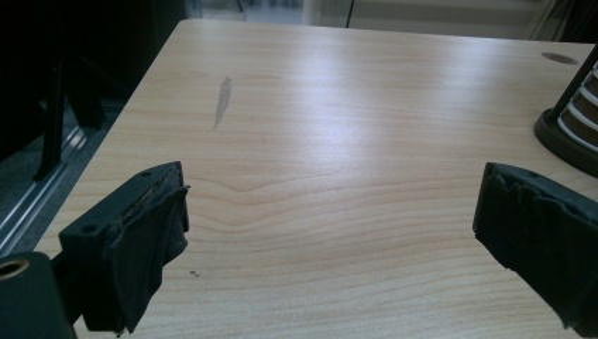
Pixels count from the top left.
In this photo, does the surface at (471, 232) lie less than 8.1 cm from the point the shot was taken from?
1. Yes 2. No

2

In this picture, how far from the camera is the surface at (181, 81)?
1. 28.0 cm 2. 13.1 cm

1

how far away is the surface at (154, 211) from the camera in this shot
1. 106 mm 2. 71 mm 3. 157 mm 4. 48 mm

2

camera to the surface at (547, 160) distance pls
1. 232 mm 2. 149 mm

1

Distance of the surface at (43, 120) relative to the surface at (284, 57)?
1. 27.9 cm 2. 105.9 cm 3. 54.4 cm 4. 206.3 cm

2

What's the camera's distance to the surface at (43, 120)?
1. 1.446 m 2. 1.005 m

2

